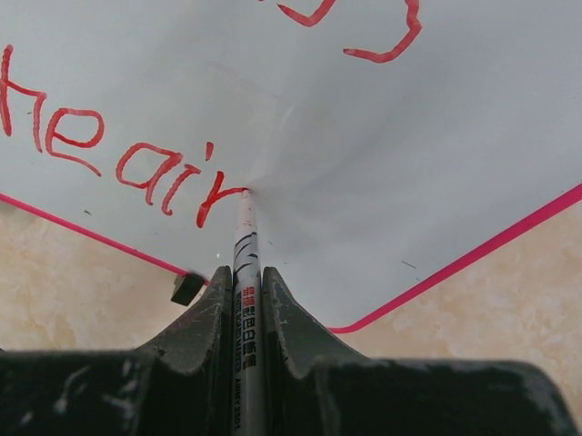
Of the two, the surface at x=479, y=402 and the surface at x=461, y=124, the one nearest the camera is the surface at x=479, y=402.
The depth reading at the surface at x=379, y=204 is 0.174 m.
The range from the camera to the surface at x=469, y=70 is 0.117 m.
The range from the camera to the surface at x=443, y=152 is 0.142 m.
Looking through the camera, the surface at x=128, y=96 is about 0.156 m away.
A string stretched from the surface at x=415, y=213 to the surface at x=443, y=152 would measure 0.037 m.
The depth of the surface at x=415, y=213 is 0.173 m.
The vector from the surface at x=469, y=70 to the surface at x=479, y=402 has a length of 0.108 m.
